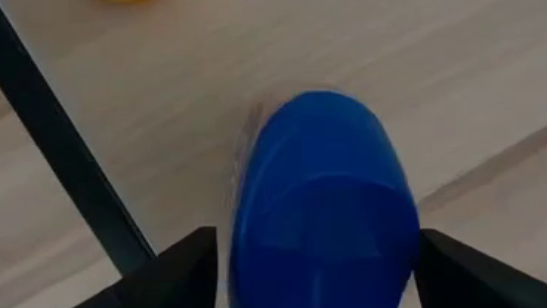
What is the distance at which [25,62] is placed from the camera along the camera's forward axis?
0.461 feet

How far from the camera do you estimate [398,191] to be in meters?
0.098

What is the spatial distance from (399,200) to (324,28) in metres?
0.098

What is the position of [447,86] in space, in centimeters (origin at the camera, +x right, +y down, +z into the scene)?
(6.8, -2.6, 18.6)

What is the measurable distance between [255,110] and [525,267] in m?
0.293

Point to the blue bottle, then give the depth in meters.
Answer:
[323, 227], 0.095 meters

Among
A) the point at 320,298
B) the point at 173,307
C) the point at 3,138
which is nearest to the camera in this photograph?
the point at 173,307

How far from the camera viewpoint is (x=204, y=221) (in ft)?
0.595

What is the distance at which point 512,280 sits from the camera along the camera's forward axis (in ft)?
0.254

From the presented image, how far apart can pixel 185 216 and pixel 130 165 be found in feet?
0.091

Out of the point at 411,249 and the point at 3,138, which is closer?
the point at 411,249

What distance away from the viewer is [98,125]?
0.173 m

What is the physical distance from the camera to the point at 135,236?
0.498ft

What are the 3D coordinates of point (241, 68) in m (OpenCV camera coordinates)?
(-0.012, -0.031, 0.177)

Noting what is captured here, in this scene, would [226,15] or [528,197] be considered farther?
[528,197]

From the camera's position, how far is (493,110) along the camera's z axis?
0.622 feet

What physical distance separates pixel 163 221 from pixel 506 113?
0.463ft

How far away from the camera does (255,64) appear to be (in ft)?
0.581
